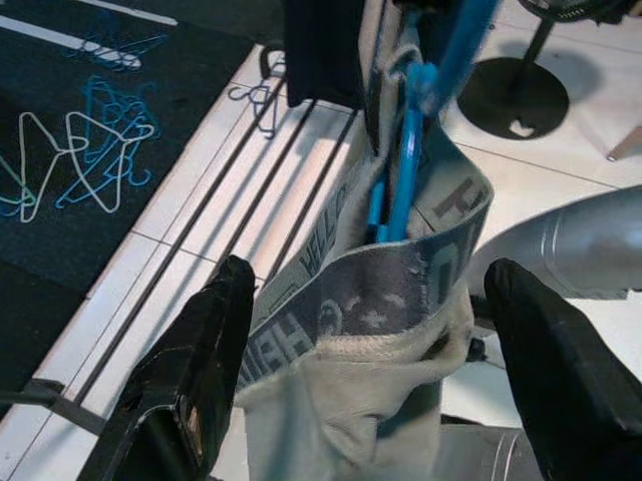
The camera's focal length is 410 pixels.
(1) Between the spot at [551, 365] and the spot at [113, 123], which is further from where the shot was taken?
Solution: spot at [113, 123]
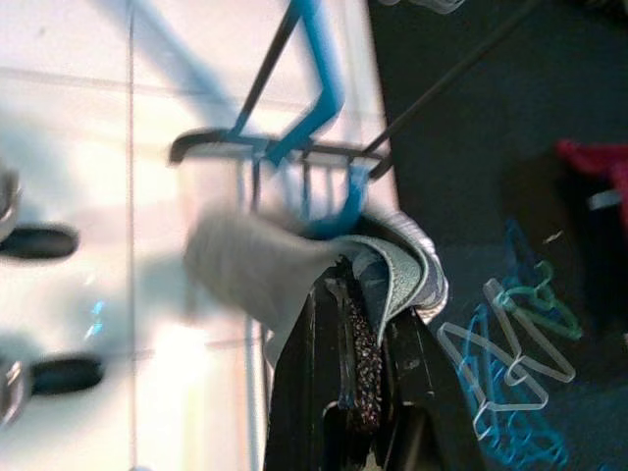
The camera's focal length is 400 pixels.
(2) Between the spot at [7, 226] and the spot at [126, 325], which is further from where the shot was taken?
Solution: spot at [126, 325]
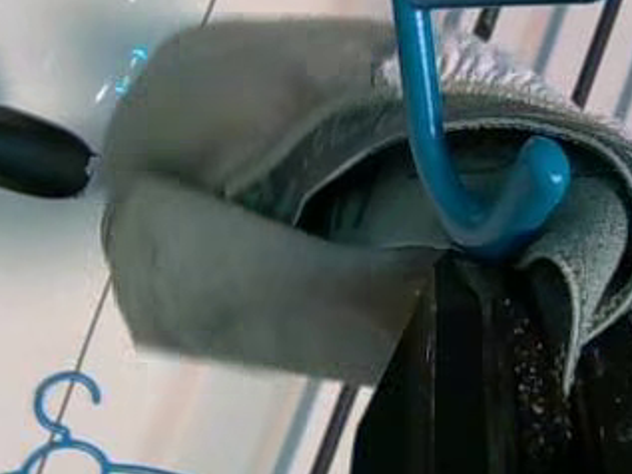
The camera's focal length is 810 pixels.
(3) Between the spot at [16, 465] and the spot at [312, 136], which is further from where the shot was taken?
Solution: spot at [16, 465]
